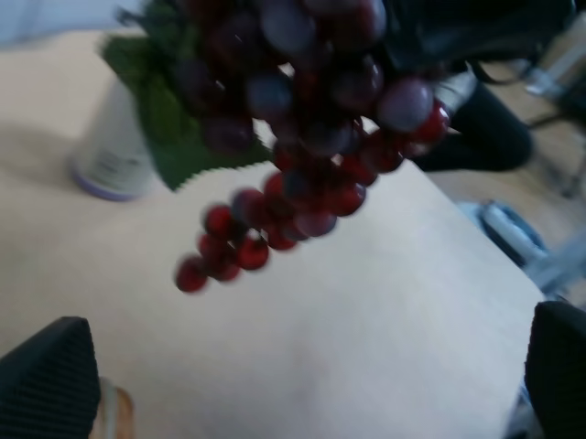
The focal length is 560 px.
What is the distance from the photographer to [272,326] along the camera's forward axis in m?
0.456

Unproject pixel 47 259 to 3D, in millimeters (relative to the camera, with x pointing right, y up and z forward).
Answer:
(-166, -26, 376)

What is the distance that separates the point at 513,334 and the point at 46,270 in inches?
20.90

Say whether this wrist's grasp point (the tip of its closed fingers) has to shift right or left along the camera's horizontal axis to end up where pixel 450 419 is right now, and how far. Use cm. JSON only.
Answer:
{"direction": "right", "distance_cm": 13.6}

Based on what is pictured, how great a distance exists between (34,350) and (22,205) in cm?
32.8

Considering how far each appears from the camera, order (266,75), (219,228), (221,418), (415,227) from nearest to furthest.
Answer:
(266,75), (219,228), (221,418), (415,227)

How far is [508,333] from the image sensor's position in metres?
0.667

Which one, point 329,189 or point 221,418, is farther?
point 221,418

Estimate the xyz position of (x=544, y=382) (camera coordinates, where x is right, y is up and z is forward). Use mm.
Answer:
(53, -34, 120)

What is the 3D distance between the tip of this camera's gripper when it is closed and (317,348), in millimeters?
358

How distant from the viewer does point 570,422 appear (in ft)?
0.358

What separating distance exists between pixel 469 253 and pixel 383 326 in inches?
10.18

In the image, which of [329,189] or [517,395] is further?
[517,395]

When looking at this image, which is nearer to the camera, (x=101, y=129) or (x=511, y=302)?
(x=101, y=129)

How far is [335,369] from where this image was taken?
46.5 cm

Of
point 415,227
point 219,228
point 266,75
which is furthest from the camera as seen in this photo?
point 415,227

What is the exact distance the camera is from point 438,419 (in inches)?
19.62

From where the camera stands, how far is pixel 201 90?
0.194 m

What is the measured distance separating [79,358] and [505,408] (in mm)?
541

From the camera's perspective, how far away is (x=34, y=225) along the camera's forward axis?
0.389m

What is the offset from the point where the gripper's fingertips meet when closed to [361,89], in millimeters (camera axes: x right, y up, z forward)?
(17, 70, 58)

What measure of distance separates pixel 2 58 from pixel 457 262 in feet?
1.785

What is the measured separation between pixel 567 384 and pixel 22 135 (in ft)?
1.414

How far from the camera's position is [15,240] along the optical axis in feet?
1.219

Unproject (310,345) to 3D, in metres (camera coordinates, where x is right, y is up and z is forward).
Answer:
(0.013, -0.104, 0.467)

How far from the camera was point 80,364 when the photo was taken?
0.119 meters

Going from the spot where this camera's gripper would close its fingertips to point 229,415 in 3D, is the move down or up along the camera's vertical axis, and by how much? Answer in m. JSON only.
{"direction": "down", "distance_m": 0.104}
